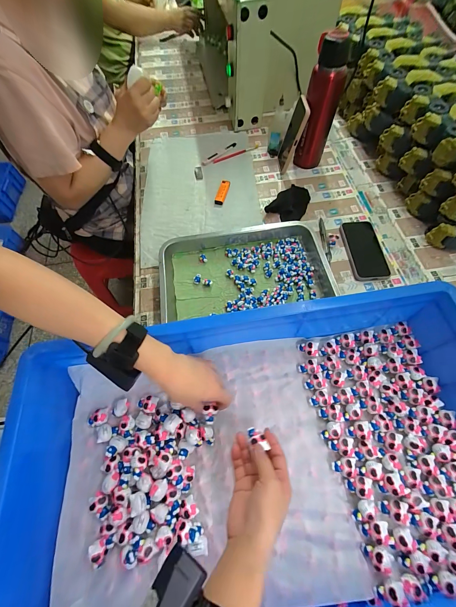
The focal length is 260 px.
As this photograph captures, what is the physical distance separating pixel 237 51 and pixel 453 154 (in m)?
0.58

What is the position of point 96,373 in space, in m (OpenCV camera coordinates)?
(-0.221, 0.118, 0.434)

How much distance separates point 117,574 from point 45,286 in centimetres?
39.2

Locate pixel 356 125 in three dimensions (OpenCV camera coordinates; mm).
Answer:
(391, -542, 785)

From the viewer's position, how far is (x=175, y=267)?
60.1 centimetres

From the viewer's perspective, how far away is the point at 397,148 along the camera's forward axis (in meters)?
0.66

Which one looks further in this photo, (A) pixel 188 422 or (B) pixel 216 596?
(A) pixel 188 422

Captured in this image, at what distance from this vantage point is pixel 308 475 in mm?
385

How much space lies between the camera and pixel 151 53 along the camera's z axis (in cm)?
112.8

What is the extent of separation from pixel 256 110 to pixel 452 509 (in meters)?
1.09

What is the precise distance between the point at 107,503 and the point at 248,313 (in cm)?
34.1

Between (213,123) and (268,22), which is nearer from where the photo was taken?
(268,22)

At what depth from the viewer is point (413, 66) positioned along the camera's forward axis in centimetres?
64.6

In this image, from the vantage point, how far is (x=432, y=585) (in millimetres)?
321

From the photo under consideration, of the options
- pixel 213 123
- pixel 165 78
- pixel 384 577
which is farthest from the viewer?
pixel 165 78

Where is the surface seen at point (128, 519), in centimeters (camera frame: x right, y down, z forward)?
(-13.9, 30.2, 36.1)

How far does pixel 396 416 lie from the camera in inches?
16.08

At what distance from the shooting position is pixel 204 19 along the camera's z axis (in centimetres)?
113.0

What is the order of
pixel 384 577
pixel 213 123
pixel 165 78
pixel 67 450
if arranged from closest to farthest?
pixel 384 577 → pixel 67 450 → pixel 213 123 → pixel 165 78

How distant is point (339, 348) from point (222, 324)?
23.2 cm

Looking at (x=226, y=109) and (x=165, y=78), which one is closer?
(x=226, y=109)

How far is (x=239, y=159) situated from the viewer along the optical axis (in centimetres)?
78.9

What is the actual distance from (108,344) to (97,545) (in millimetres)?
285
